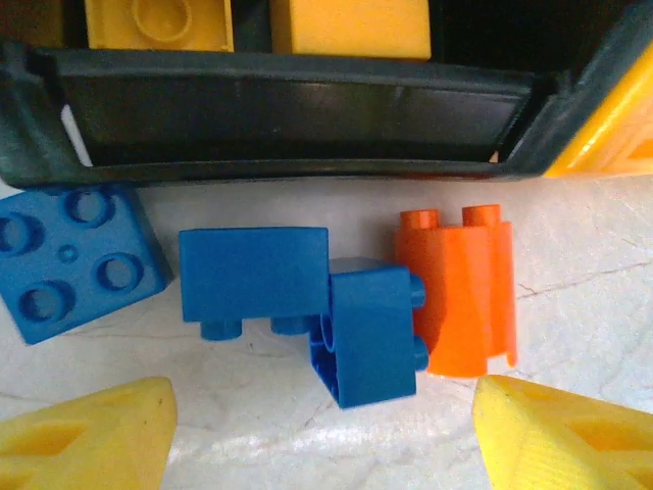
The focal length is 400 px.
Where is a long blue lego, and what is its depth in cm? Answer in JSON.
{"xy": [241, 273], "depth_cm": 8.4}
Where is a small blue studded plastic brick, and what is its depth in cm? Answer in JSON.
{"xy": [83, 257], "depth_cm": 8.7}
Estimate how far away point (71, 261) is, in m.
0.09
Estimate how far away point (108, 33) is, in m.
0.09
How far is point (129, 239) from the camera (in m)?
0.09
